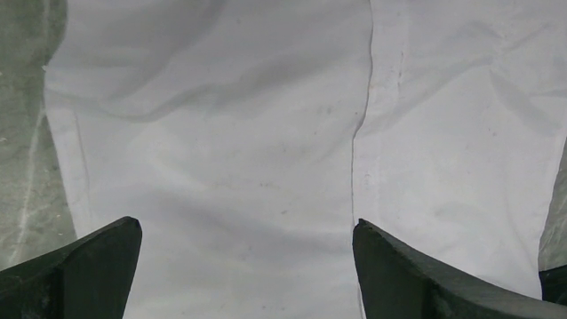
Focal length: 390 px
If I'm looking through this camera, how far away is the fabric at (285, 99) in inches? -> Roughly 10.1 in.
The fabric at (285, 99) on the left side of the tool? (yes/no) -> No.
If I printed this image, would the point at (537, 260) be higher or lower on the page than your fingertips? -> Lower.
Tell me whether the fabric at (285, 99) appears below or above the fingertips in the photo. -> Above.
